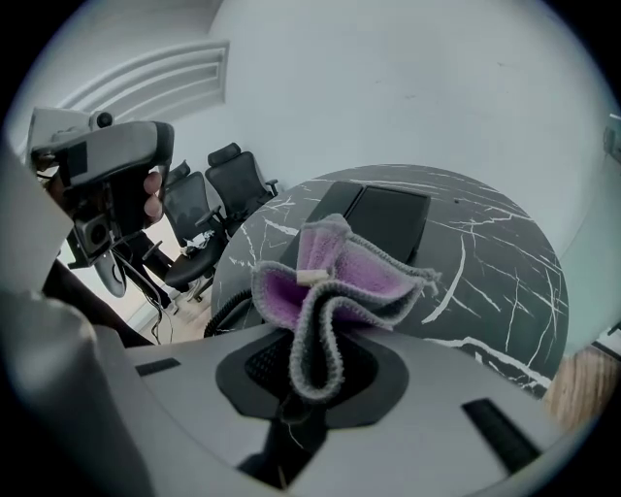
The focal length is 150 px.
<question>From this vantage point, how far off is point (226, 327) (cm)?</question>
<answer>It's about 17.0 centimeters away.</answer>
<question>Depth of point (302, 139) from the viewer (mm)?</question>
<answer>829 millimeters from the camera.</answer>
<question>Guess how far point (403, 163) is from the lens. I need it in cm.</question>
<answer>54.1 centimeters.</answer>
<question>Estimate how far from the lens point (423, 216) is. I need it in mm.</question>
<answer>112 millimeters or so.</answer>
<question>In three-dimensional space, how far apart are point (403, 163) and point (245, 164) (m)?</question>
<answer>About 1.371 meters.</answer>
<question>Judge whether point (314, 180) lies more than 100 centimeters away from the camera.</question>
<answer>Nope</answer>
